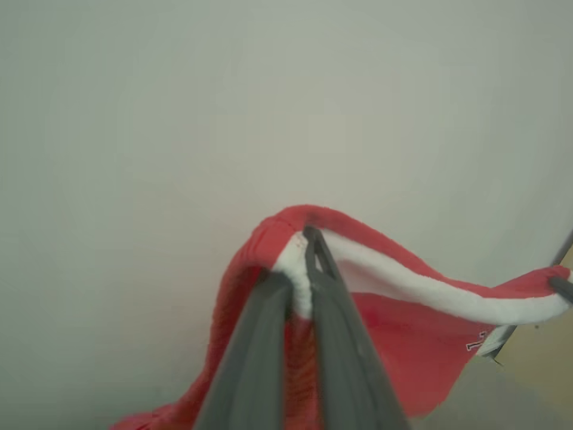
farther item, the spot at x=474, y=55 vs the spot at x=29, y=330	The spot at x=474, y=55.
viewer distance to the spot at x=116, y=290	241 mm.
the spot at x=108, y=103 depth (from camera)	191 mm.
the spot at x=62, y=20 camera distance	164 mm.
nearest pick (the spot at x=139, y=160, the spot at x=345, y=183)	The spot at x=139, y=160.
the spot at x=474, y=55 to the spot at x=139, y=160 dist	395 mm.
